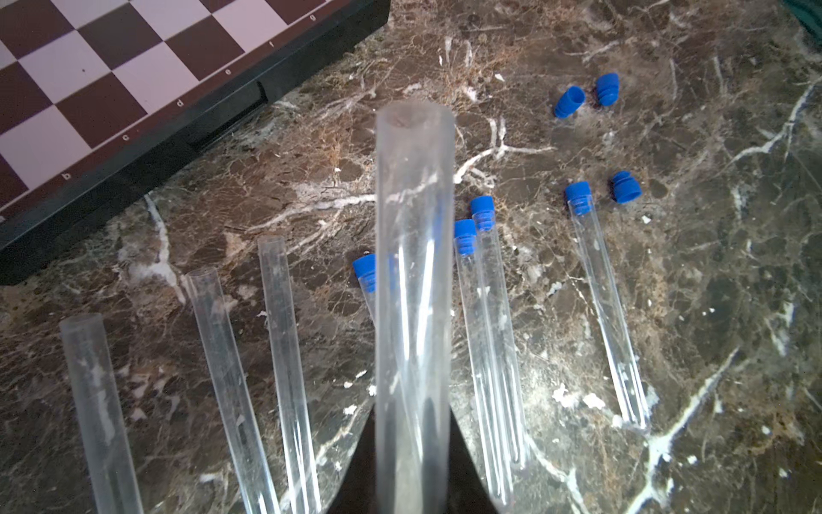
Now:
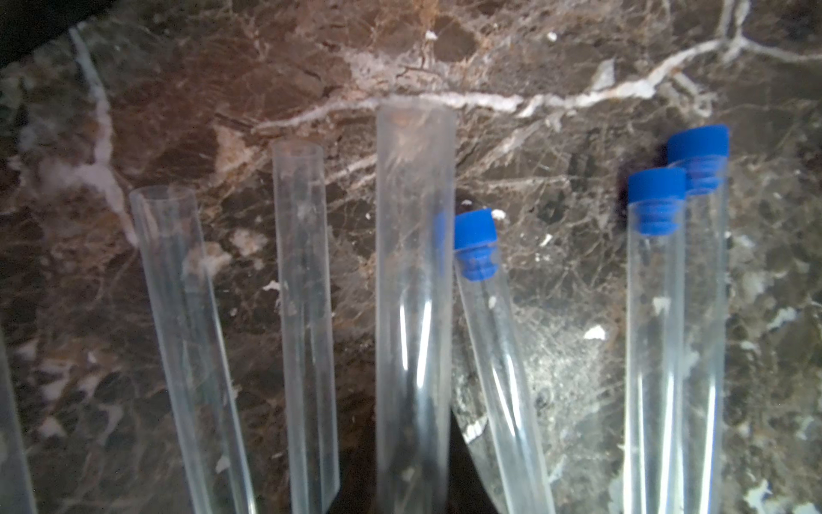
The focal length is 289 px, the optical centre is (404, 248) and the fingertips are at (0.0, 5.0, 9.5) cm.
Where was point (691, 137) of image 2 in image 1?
[476, 202]
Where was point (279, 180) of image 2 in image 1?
[262, 255]
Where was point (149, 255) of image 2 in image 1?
[193, 307]
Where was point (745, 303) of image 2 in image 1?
[531, 283]
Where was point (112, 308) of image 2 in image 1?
[172, 339]
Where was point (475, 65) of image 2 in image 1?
[362, 181]
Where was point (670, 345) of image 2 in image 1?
[490, 313]
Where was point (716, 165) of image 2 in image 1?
[489, 215]
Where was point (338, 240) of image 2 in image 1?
[297, 283]
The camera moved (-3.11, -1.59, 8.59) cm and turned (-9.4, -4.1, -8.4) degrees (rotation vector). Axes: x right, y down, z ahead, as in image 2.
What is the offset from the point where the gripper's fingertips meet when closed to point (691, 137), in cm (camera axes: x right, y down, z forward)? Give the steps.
In image 1: (476, 202)
Lens distortion: small
With the camera's turn undone = (476, 202) rotated by (9.4, 4.1, 8.4) degrees = (512, 164)
Disparity in x = 512 - 691 = -179 px
Pixels from centre = 512 - 404 = 108 px
Depth = (focal length * move right - pixels from centre * move ahead) / disparity = (289 * (-3.11) - 108 * 8.59) / (-179) = (-898.79 - 927.72) / (-179) = -1826.51 / (-179) = 10.2 cm
Right of the camera ~ 10.2 cm
Down from the camera ~ -3.7 cm
Offset = (right, down, depth) - fingertips = (10.2, -3.7, 10.2) - (0.0, 5.0, 9.5) = (10.2, -8.7, 0.7) cm
Between the fingers? no
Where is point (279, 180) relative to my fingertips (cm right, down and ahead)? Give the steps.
In image 1: (262, 255)
Lens distortion: small
With the camera's turn undone = (262, 255) rotated by (9.4, 4.1, 8.4) degrees = (289, 189)
Disparity in x = 289 - 279 = 10 px
Pixels from centre = 289 - 404 = -115 px
Depth = (focal length * move right - pixels from centre * move ahead) / disparity = (289 * (-3.11) - (-115) * 8.59) / 10 = (-898.79 - (-987.85)) / 10 = 89.06 / 10 = 8.9 cm
Right of the camera = (x - centre x) * depth / focal length = (279 - 404) * 8.9 / 289 = -3.8 cm
Down from the camera = (y - centre y) * depth / focal length = (180 - 248) * 8.9 / 289 = -2.1 cm
Offset = (right, down, depth) - fingertips = (-3.8, -2.1, 8.9) - (0.0, 5.0, 9.5) = (-3.8, -7.1, -0.6) cm
Between the fingers? no
